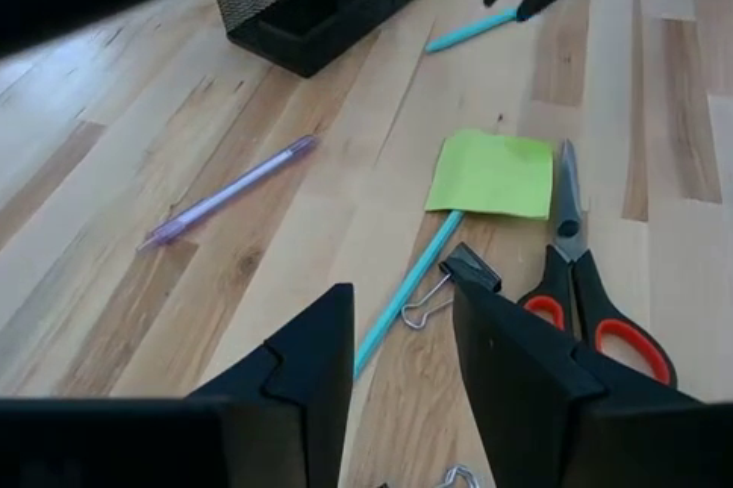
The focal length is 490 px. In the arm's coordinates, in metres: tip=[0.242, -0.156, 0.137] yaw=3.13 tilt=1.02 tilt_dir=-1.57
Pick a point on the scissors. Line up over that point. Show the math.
Scissors: at (586, 294)
Where the gripper would land: (393, 464)
Gap right in the picture ≈ 0.108 m
Gap up in the picture ≈ 0.081 m
Picture right, in the arm's axes = (cos(yaw), sin(yaw)) = (cos(3.13), sin(3.13)) = (-1.000, 0.012)
Picture up, in the arm's axes = (-sin(yaw), cos(yaw)) = (-0.012, -1.000)
Move = gap right × picture right + gap up × picture up = 0.108 × (-1.000, 0.012) + 0.081 × (-0.012, -1.000) = (-0.109, -0.080) m
Goal = tip + move = (0.242, -0.156) + (-0.109, -0.080) = (0.133, -0.236) m
Length of the move = √((-0.109)² + (-0.080)²) = 0.135 m
Lined up already (within 0.02 m)? 0.135 ≥ 0.02, so no
